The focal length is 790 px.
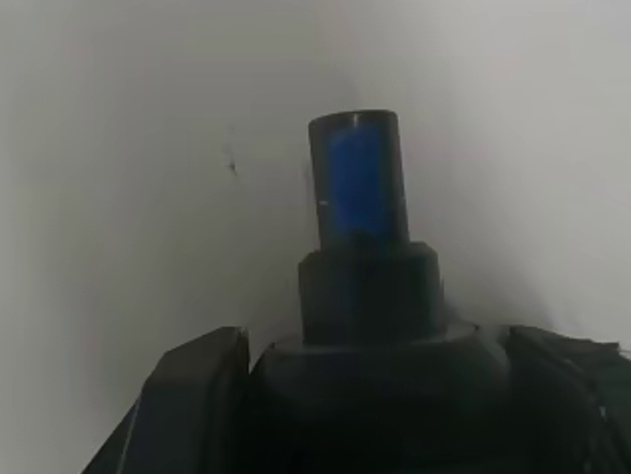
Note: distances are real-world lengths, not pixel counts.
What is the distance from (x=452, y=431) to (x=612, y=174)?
3.9 cm

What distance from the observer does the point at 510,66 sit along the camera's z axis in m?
0.097

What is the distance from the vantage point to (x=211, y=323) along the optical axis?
100 mm

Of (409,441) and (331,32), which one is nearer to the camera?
(409,441)

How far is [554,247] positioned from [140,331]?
5.3 cm

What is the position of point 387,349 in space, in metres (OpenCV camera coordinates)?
(0.008, 0.012, 0.084)

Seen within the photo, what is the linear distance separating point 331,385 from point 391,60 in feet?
0.137

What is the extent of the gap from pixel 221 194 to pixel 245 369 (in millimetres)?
23

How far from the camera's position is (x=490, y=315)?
0.094 metres

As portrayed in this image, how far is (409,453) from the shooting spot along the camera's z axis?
7.6 cm

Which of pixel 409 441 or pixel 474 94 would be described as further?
pixel 474 94

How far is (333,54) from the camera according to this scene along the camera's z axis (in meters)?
0.100

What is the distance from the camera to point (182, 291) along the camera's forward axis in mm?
101

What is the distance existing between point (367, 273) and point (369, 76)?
0.084ft

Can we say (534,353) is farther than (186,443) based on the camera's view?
Yes

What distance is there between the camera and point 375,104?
0.098 meters

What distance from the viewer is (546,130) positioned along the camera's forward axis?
0.315ft

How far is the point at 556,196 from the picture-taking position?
0.312ft

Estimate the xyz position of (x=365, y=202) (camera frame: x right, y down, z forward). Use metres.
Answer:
(0.006, -0.004, 0.093)

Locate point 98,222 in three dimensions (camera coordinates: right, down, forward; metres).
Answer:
(-0.029, -0.002, 0.104)
